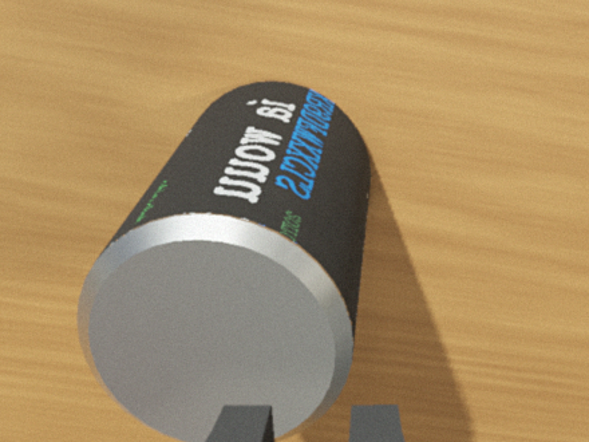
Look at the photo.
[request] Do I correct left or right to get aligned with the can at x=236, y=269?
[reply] left
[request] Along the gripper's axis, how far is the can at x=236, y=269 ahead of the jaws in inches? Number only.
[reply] 2.7
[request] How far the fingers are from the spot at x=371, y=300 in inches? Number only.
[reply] 8.1
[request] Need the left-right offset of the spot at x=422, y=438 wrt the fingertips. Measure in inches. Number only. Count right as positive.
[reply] +1.0
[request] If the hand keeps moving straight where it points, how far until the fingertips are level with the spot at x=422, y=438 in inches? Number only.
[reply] 7.3
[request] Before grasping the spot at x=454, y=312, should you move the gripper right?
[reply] Yes
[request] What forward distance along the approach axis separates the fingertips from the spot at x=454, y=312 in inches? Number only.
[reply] 7.4
